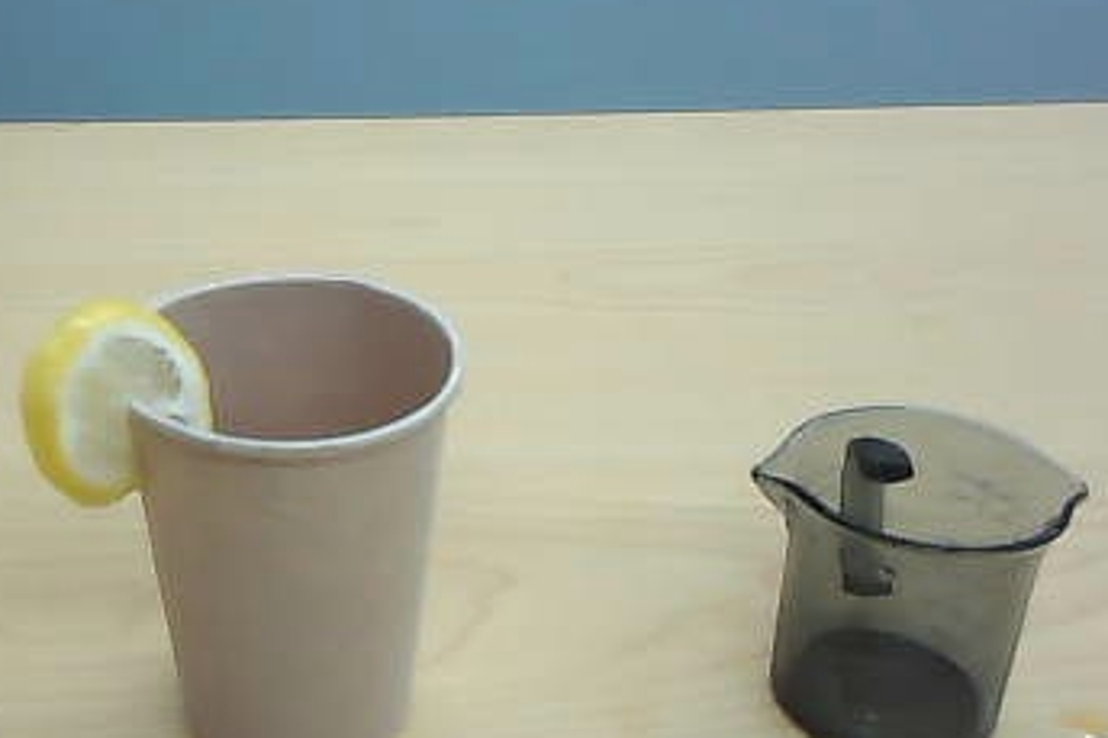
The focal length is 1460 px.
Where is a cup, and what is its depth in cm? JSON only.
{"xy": [294, 504], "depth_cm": 27.8}
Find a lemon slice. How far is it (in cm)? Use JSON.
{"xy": [114, 359], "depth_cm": 28.6}
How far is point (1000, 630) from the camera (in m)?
0.309
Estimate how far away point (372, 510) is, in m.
0.284
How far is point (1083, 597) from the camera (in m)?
0.378
